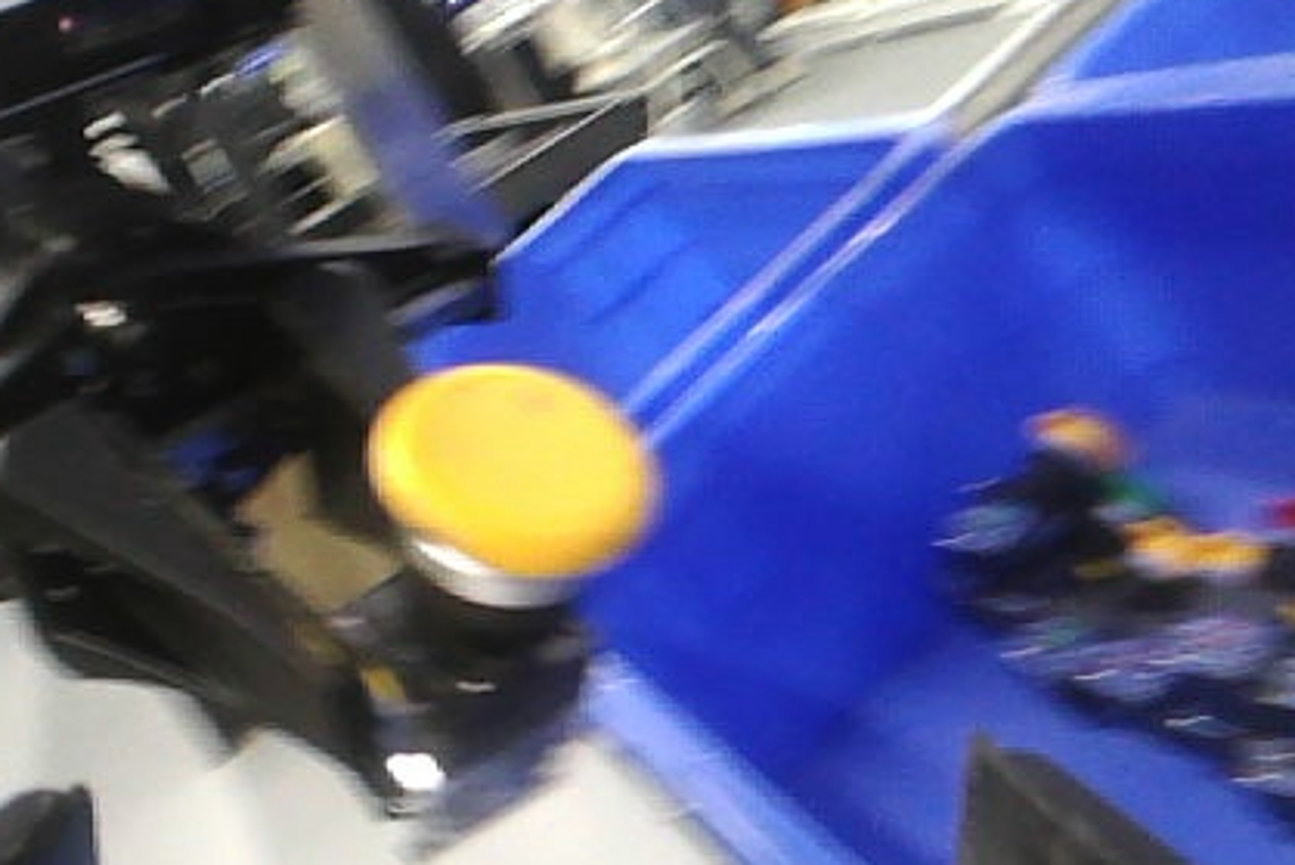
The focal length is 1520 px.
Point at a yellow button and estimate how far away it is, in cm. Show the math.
Position in the image: (509, 466)
Endpoints: (383, 409), (648, 523)
Size in the image = sqrt((648 - 383)**2 + (523 - 409)**2) = 288 px
True size ~ 4.0 cm
Depth = focal length * true size / size in the image = 1520 * 4.0 / 288 = 21.1 cm
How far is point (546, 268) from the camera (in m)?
1.09
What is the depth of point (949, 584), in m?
0.66
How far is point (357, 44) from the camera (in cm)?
105.3
